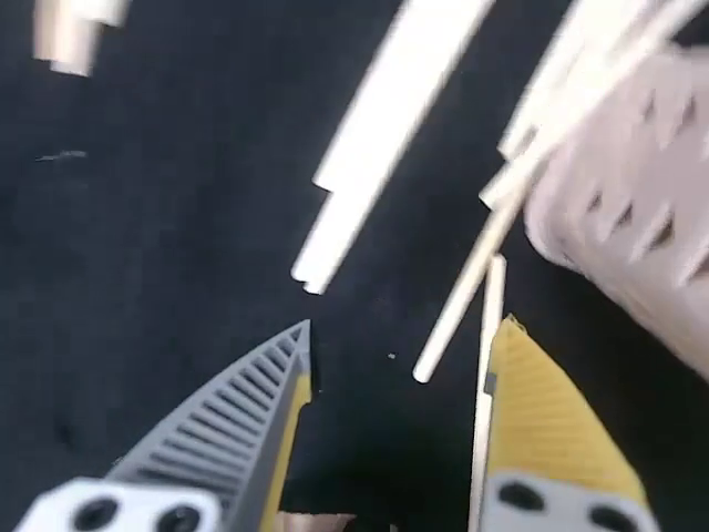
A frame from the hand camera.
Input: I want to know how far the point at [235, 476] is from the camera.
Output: 8.5 cm
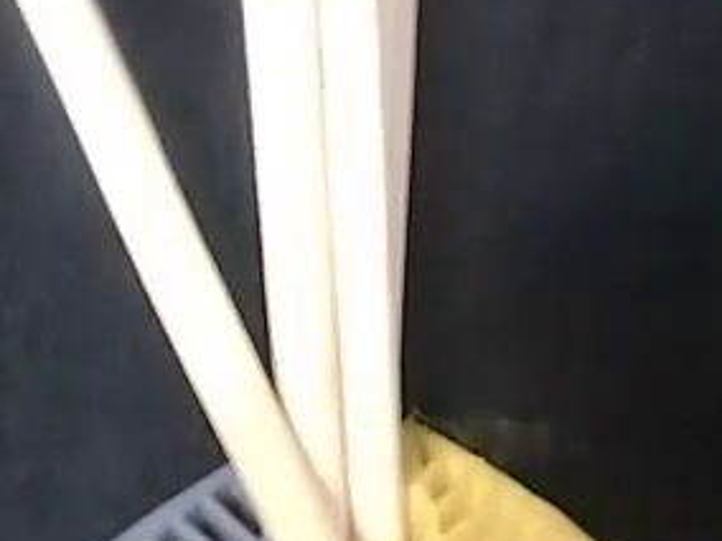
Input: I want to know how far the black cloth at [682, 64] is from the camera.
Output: 10.8 cm
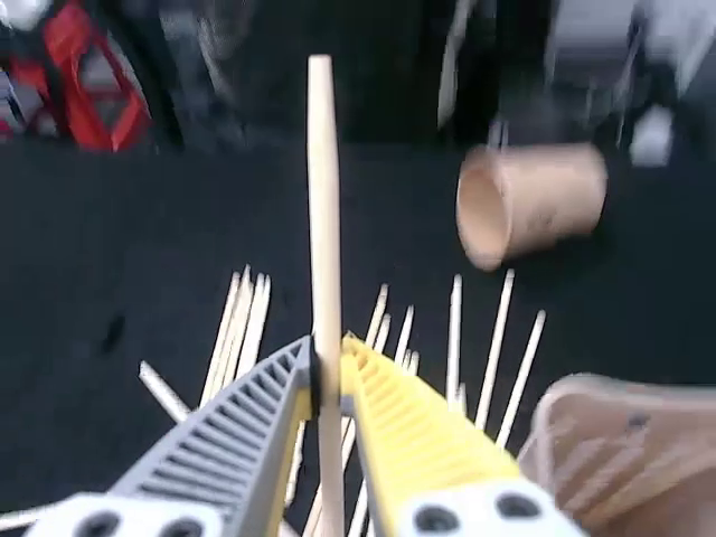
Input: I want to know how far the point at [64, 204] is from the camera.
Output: 55.3 cm
